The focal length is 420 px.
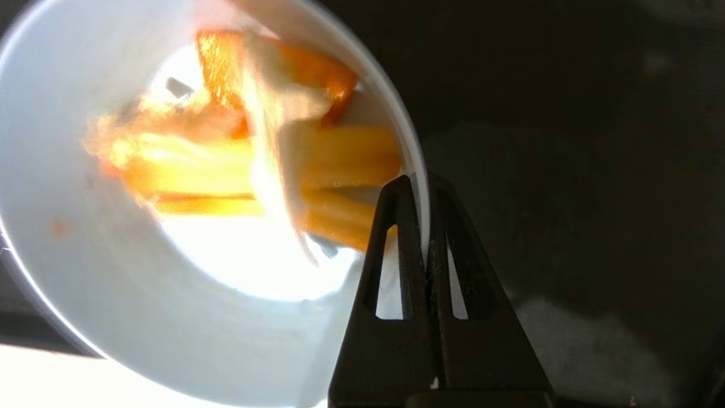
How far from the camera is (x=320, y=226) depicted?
139 millimetres

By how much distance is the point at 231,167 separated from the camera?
5.36 inches

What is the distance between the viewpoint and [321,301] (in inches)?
6.42

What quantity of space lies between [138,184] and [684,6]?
7.19 inches

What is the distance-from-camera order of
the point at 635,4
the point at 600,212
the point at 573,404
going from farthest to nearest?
the point at 573,404, the point at 600,212, the point at 635,4

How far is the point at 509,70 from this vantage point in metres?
0.13

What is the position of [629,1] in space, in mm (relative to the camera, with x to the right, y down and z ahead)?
(81, -61, 121)

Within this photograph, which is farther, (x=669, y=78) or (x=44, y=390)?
(x=44, y=390)

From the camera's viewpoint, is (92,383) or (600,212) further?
(92,383)

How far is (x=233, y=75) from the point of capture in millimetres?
127

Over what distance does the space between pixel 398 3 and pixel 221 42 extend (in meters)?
0.06

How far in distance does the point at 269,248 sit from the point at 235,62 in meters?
0.07

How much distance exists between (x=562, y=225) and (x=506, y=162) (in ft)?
0.11

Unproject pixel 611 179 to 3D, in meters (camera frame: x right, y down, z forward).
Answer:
(0.087, -0.008, 0.140)

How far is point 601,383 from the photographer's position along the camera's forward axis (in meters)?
0.17

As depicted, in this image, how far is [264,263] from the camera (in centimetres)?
15.9

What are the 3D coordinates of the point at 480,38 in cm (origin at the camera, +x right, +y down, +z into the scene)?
(3.8, -5.3, 13.2)

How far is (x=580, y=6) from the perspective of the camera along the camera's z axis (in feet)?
0.41

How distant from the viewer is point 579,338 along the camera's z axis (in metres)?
0.16

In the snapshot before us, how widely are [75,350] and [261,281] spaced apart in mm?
96

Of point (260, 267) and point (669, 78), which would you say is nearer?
point (669, 78)

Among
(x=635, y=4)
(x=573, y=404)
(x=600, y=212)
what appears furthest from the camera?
(x=573, y=404)
